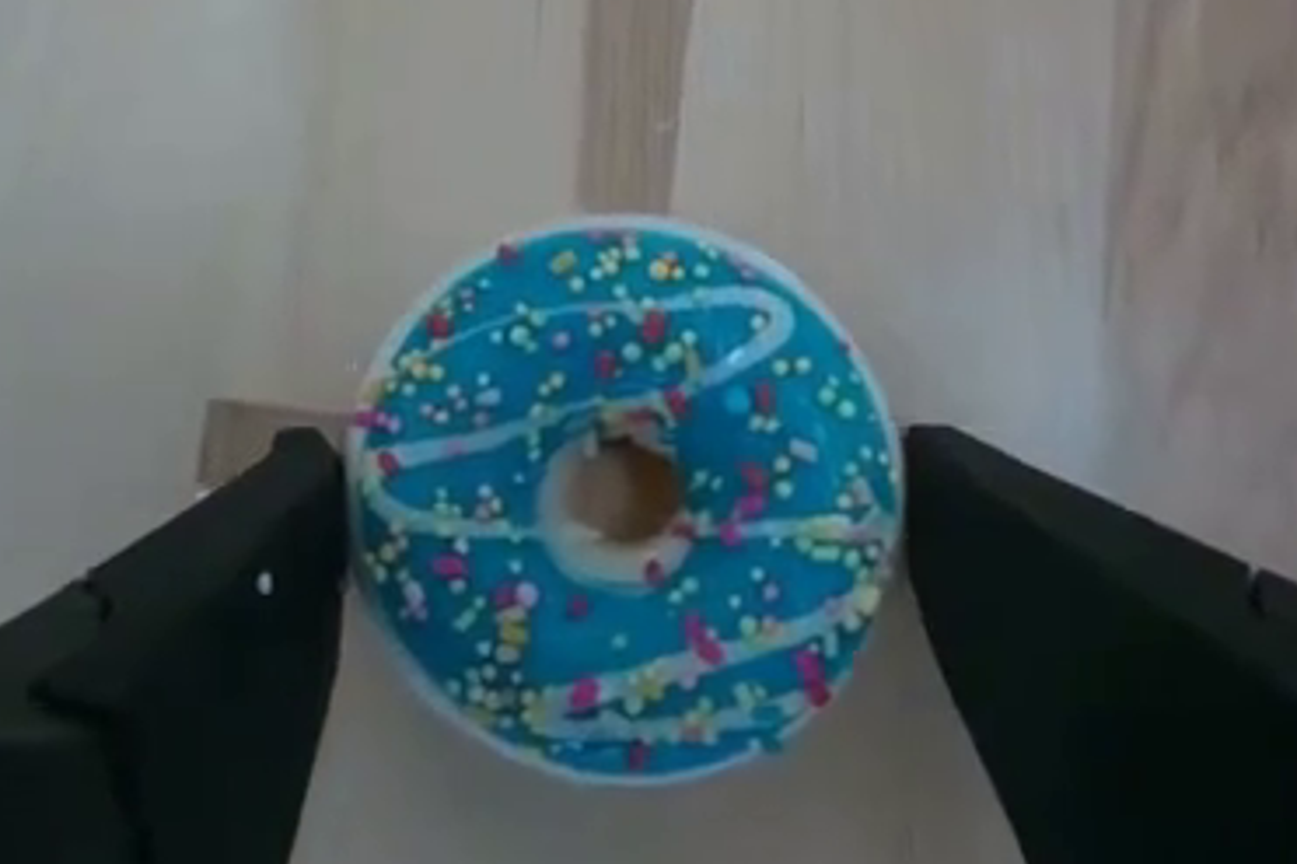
distance from camera to the small donut in cm? Answer in JSON.
Answer: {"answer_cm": 9.6}
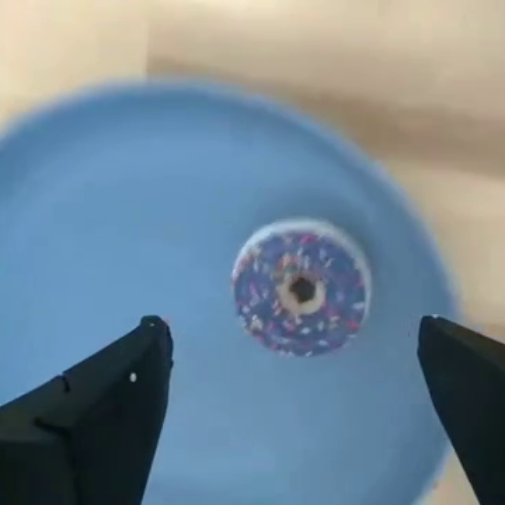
distance from camera to the blue plate in cm? Answer in JSON.
Answer: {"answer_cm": 17.0}
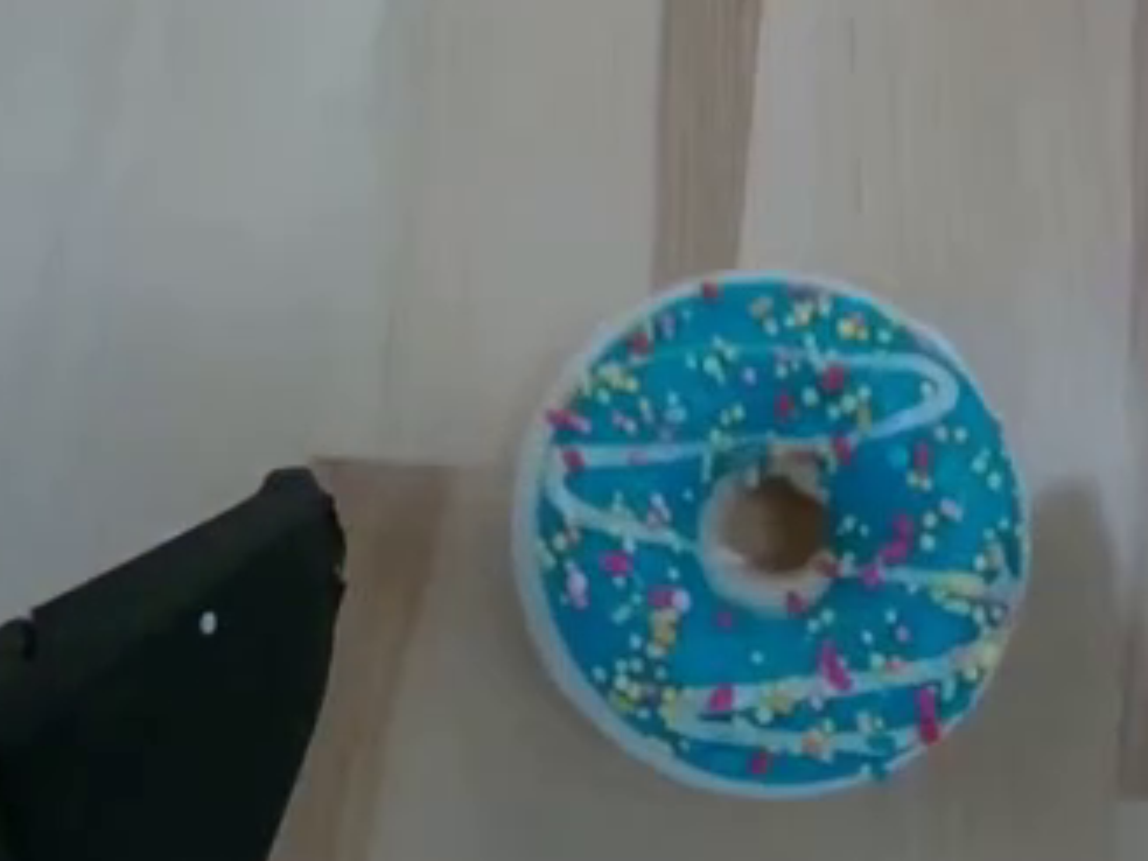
distance from camera to the small donut in cm? Answer in JSON.
Answer: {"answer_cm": 10.8}
